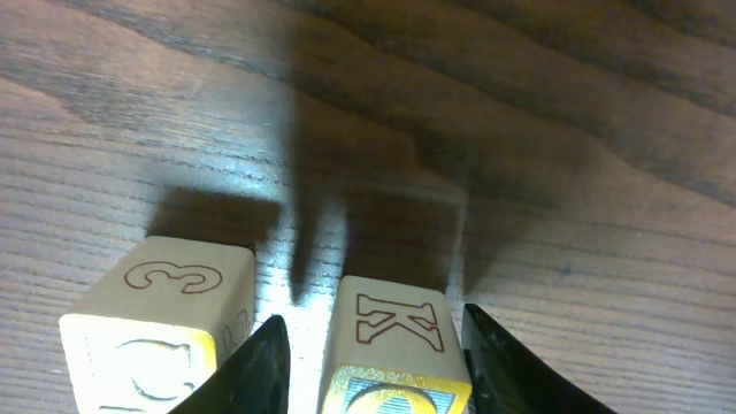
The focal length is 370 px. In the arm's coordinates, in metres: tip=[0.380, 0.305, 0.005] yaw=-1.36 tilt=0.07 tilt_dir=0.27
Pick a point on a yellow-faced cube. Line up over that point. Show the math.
Yellow-faced cube: pixel (156, 326)
Spot straight below the gripper: (363, 342)
Error right in the image ≈ -0.039 m
Error up in the image ≈ 0.020 m
Image right, in the arm's axes = (cos(yaw), sin(yaw)) = (cos(-1.36), sin(-1.36)) = (0.209, -0.978)
Image up, in the arm's axes = (-sin(yaw), cos(yaw)) = (0.978, 0.209)
Move = error right × image right + error up × image up = -0.039 × (0.209, -0.978) + 0.020 × (0.978, 0.209) = (0.011, 0.042) m
Goal = tip + move = (0.380, 0.305) + (0.011, 0.042) = (0.391, 0.347) m
Distance to move = √(0.011² + 0.042²) = 0.043 m
Lined up to begin with (within 0.02 m)? 0.043 ≥ 0.02, so no
